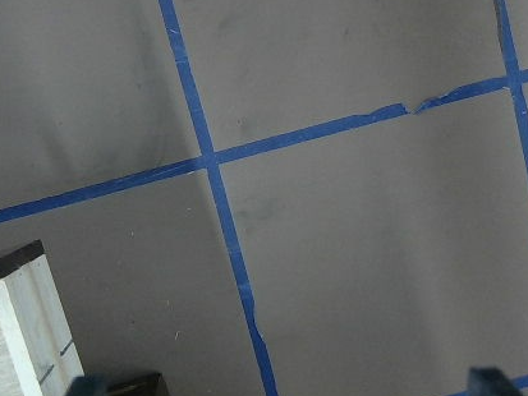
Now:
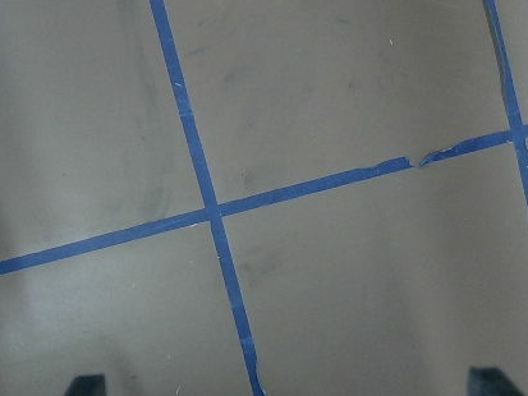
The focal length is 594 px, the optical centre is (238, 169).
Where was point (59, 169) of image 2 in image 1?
[56, 117]
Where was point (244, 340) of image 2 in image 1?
[242, 286]
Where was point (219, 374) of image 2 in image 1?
[217, 320]
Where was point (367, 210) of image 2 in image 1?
[363, 156]
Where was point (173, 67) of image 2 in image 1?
[168, 13]
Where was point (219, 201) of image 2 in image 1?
[215, 148]
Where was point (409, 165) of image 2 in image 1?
[405, 111]
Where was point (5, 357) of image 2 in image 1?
hidden
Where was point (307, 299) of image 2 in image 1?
[303, 245]
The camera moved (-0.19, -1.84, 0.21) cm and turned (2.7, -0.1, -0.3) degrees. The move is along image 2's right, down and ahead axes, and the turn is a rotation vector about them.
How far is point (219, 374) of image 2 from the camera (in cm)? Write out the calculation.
Same point in image 1: (217, 320)
Lens distortion: small
With the camera's turn undone = (217, 320) rotated by (-2.7, 0.1, 0.3) degrees = (217, 350)
Disparity in y = 350 − 374 = -24 px
Pixels from centre = 350 − 169 = 181 px
Depth = (focal length × move down − pixels from centre × move ahead) / disparity = (594 × (-1.84) − 181 × 0.21) / (-24) = (-1092.96 − 38.01) / (-24) = -1130.97 / (-24) = 47.1 cm
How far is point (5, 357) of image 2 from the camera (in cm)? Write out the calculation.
Same point in image 1: hidden, so can't triangulate
Depth by eye ≈ 46.0 cm
